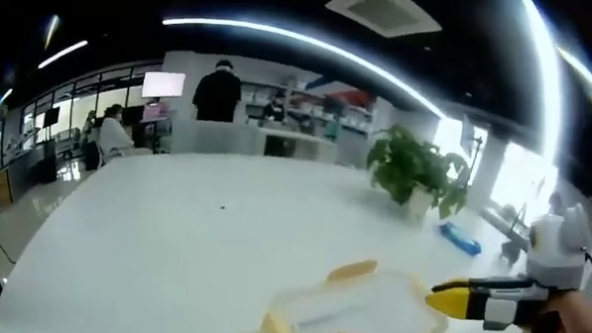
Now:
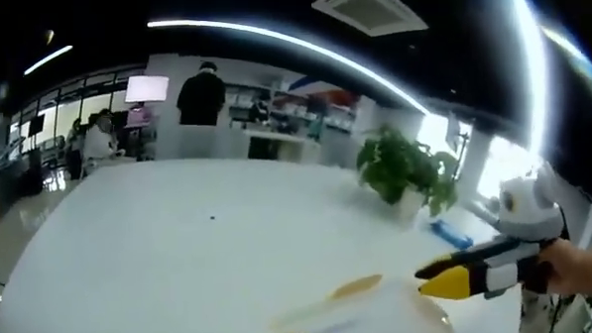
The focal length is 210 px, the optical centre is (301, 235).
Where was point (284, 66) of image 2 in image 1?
[300, 66]
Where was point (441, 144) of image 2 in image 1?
[456, 148]
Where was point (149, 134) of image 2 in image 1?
[164, 128]
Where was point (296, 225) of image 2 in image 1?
[304, 219]
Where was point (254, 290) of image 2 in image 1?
[257, 276]
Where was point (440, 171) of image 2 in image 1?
[451, 174]
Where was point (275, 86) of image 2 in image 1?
[291, 85]
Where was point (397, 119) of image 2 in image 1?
[412, 122]
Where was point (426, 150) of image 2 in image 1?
[436, 151]
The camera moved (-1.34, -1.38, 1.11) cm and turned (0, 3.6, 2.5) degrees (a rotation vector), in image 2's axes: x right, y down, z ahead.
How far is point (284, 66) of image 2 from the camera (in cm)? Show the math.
In image 1: (300, 66)
Lens distortion: too large to triangulate
Estimated depth ~ 384.4 cm
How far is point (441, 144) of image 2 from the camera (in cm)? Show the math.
In image 1: (456, 148)
Lens distortion: too large to triangulate
Estimated depth ~ 420.4 cm
